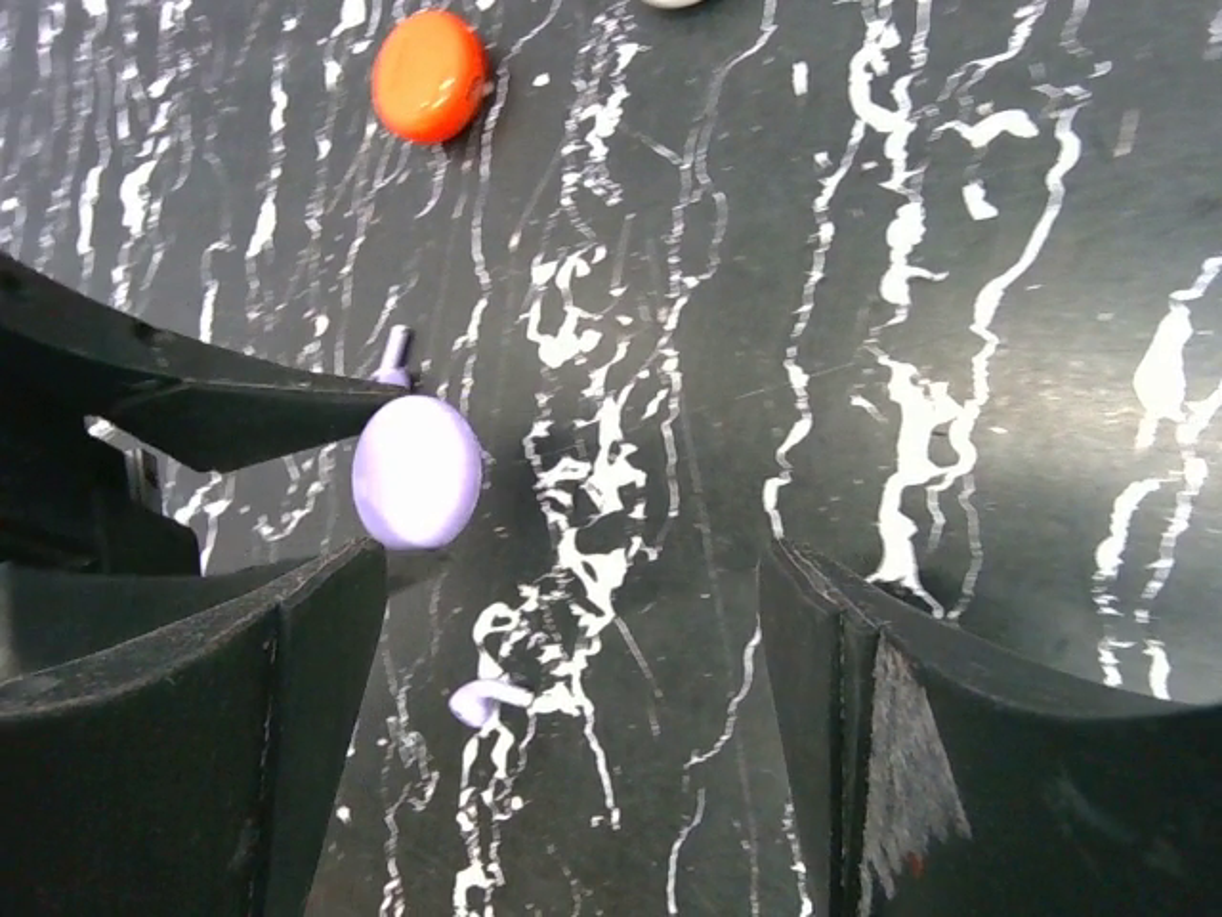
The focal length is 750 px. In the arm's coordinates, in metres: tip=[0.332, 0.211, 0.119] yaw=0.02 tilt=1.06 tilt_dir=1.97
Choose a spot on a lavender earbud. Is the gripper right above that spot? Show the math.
Lavender earbud: at (478, 698)
Spot straight below the gripper: (756, 538)
Gap right in the image: about -0.110 m
Gap up in the image: about -0.062 m
Image right, in the arm's axes = (cos(yaw), sin(yaw)) = (cos(0.02), sin(0.02)) = (1.000, 0.020)
Image up, in the arm's axes = (-sin(yaw), cos(yaw)) = (-0.020, 1.000)
Move = gap right * image right + gap up * image up = -0.110 * (1.000, 0.020) + (-0.062) * (-0.020, 1.000) = (-0.109, -0.064) m
Target = tip + move = (0.332, 0.211) + (-0.109, -0.064) = (0.223, 0.147) m
Distance to move = sqrt((-0.109)^2 + (-0.064)^2) = 0.126 m
Lined up (within 0.02 m)? 0.126 >= 0.02, so no
